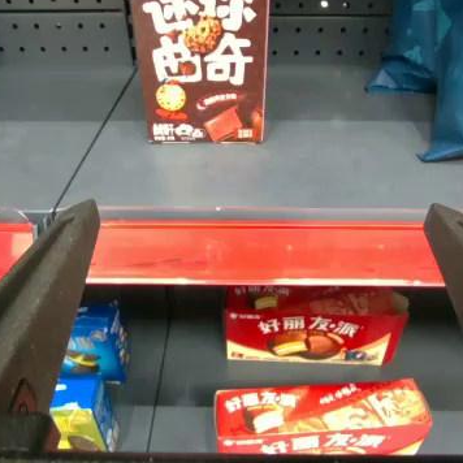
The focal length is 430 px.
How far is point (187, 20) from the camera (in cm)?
30.0
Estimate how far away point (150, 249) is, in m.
0.271
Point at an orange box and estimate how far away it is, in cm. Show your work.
Pixel: (347, 418)
Opposite edges: (215, 417), (431, 417)
Size in pixels = 431 - 215 = 216 px
Real size ~ 24.7 cm
Distance = focal length * real size / size in pixels = 430 * 24.7 / 216 = 49.2 cm
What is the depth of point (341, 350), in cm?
65.7
